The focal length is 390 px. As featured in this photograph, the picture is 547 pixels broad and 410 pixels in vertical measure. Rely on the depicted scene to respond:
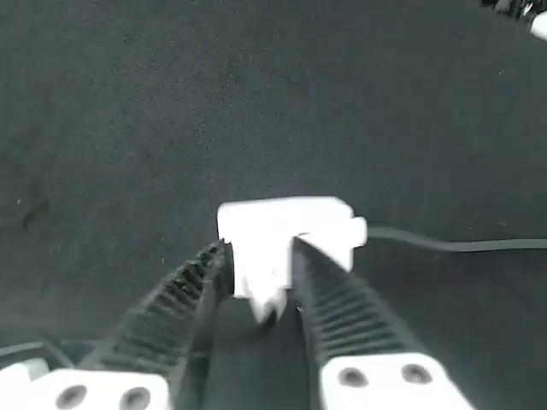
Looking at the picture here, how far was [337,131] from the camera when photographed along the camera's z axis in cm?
21.8

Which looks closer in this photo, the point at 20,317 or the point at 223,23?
the point at 20,317

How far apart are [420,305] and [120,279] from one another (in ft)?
0.49

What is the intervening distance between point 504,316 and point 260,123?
16.3 cm

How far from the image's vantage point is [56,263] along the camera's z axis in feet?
0.61

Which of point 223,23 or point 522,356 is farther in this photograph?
point 223,23

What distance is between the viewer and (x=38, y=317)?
0.587 ft

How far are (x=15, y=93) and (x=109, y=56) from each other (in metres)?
0.05

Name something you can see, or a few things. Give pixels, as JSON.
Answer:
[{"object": "white rectangular block", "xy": [286, 227]}, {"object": "black cable", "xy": [453, 245]}]

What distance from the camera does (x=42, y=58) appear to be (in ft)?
0.69

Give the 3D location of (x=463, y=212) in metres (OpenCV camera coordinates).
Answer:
(0.106, 0.007, 0.213)

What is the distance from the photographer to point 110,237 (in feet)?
0.63

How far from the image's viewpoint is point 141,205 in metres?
0.20

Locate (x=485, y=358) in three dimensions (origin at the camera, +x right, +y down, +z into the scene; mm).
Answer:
(108, 79, 194)

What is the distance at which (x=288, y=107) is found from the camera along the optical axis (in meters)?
0.22

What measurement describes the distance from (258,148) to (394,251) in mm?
90

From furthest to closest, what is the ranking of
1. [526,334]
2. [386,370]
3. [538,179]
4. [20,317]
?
[538,179]
[526,334]
[20,317]
[386,370]

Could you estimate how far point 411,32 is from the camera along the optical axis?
9.45 inches
